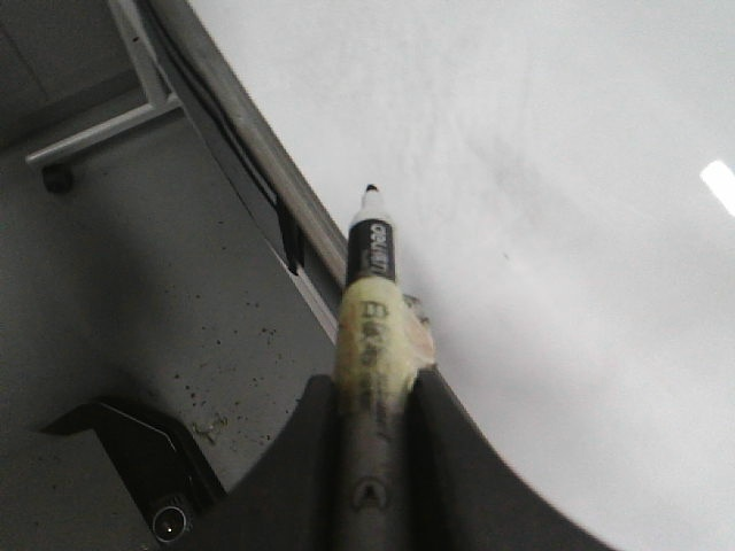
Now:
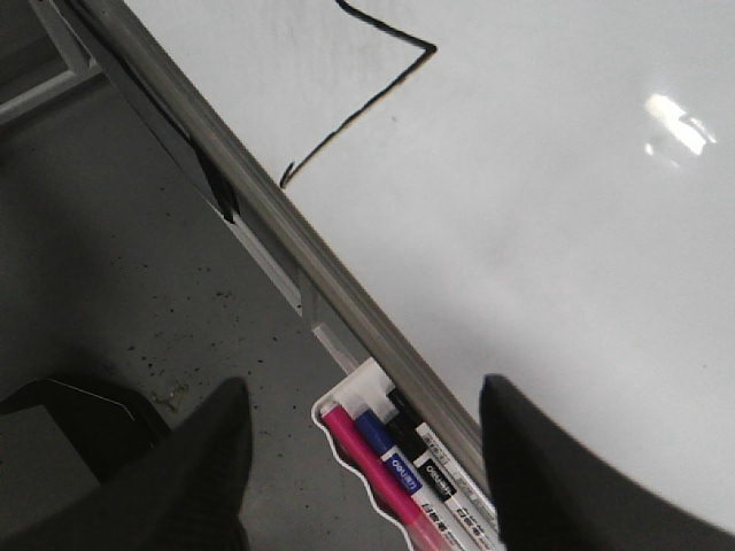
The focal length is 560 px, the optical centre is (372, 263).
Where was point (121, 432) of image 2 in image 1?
[161, 460]
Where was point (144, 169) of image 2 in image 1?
[205, 203]
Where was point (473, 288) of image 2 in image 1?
[570, 422]
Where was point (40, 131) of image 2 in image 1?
[113, 159]
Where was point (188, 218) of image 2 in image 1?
[243, 254]
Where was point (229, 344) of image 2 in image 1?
[269, 381]
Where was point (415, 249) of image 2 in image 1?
[514, 375]
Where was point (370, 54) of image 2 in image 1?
[490, 197]
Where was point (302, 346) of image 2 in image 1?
hidden
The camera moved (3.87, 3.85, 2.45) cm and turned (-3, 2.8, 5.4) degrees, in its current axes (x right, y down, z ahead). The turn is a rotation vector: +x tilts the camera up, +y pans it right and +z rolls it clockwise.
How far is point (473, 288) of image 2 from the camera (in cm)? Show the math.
In image 1: (570, 422)
Lens distortion: small
Corrected for the turn = (570, 422) rotated by (3, -2.8, -5.4) degrees = (550, 371)
Shift in y = 371 - 288 = 83 px
Pixels from centre = 371 - 263 = 108 px
Depth = (focal length * move down - pixels from centre * move ahead) / shift = (560 * 3.85 - 108 * 2.45) / 83 = (2156 - 264.6) / 83 = 1891.4 / 83 = 22.8 cm
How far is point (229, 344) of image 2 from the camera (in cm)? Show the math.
In image 1: (269, 381)
Lens distortion: small
Corrected for the turn = (269, 381) rotated by (3, -2.8, -5.4) degrees = (252, 362)
Shift in x = 252 - 229 = 23 px
Pixels from centre = 252 - 372 = -120 px
Depth = (focal length * move right - pixels from centre * move ahead) / shift = (560 * 3.87 - (-120) * 2.45) / 23 = (2167.2 - (-294)) / 23 = 2461.2 / 23 = 107.0 cm
